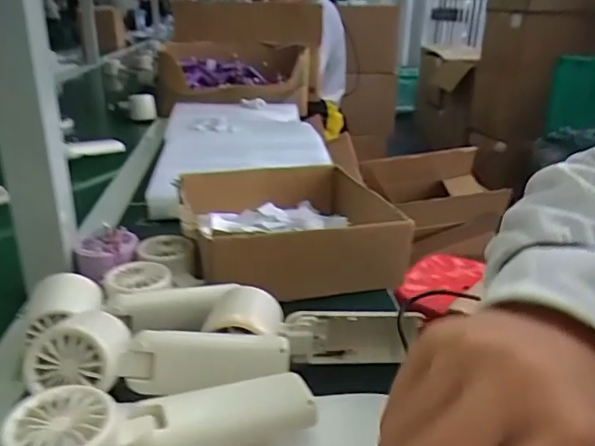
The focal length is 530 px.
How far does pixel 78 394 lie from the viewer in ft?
0.946

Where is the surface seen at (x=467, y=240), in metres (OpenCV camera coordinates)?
(0.526, 0.053, 1.652)

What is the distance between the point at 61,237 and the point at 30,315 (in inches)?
3.06

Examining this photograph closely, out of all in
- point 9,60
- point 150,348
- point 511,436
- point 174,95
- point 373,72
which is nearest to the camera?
point 511,436

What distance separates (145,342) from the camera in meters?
0.354

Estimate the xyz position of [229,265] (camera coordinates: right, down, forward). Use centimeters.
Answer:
(-6.1, 3.8, 47.5)

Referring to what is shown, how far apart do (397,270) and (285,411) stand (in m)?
0.234

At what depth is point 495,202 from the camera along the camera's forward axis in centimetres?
160.2

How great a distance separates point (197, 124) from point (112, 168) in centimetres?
17.1

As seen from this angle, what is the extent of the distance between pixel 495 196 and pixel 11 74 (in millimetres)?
1414

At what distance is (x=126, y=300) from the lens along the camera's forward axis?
1.372ft

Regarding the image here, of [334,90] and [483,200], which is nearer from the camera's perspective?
[483,200]

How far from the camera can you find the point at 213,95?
1203mm

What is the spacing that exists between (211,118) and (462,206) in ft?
2.827

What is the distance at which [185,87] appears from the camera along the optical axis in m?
1.182

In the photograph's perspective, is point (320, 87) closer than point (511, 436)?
No

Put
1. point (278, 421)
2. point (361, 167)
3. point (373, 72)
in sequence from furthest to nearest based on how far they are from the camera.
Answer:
point (373, 72) → point (361, 167) → point (278, 421)

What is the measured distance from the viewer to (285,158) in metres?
0.891

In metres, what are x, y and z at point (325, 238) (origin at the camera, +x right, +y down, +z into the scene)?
(0.025, 0.014, 0.475)

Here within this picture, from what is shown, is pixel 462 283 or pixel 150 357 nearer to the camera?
pixel 150 357

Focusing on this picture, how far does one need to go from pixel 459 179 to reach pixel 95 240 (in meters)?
1.461

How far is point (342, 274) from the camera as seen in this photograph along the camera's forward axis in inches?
19.72

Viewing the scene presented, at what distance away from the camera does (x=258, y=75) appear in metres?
1.278
